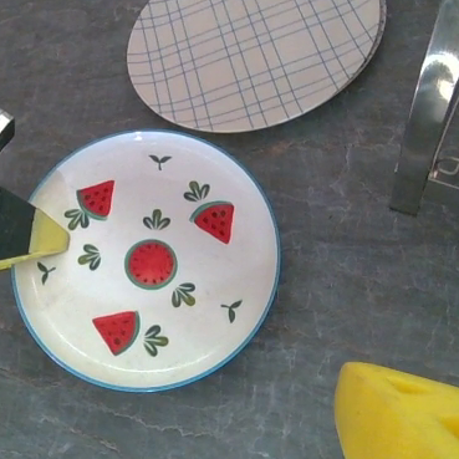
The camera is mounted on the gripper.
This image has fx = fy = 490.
Q: Would moving the gripper 60 centimetres in its pointing direction leave it still before the plate located at column 162, row 287?
A: no
